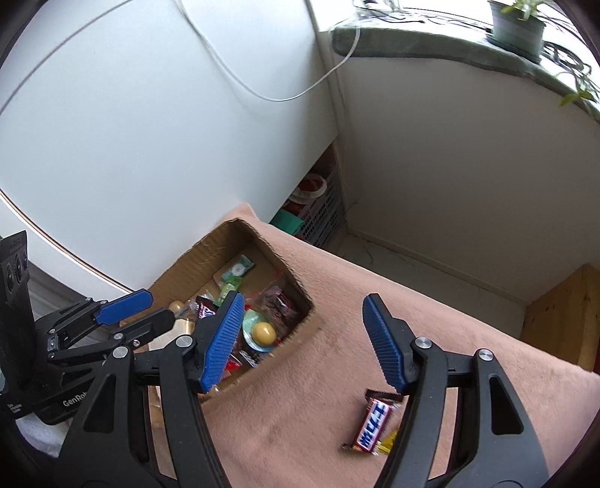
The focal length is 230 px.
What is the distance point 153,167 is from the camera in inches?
10.16

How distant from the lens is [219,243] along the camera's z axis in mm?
308

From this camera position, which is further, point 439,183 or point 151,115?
point 439,183

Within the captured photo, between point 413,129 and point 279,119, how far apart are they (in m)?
0.33

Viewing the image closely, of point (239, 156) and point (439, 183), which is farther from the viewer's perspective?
point (439, 183)

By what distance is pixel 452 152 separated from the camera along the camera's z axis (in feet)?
1.52

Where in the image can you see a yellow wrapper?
(388, 441)

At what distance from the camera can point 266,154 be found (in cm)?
44.4

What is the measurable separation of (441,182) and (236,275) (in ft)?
1.95

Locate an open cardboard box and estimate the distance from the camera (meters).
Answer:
(176, 278), 0.287 meters

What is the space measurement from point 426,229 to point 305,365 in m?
0.73

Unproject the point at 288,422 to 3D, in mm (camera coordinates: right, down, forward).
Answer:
(-14, 204, 200)

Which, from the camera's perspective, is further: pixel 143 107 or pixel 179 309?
pixel 179 309

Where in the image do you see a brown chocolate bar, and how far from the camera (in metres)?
(373, 424), 0.165 metres

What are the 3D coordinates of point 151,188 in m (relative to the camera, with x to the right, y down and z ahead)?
(-0.208, -0.072, 0.267)

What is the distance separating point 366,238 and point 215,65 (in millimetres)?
966

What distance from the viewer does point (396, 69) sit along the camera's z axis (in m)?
0.37

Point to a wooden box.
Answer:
(563, 315)

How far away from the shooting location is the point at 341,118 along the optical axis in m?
0.59

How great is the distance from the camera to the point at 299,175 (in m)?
0.57

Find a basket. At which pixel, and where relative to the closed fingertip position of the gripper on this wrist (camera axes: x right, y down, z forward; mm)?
(319, 214), offset (62, -127, 680)

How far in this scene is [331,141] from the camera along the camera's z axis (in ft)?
2.10

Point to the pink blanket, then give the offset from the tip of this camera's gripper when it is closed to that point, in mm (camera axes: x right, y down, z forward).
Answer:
(338, 375), offset (39, 111, 89)
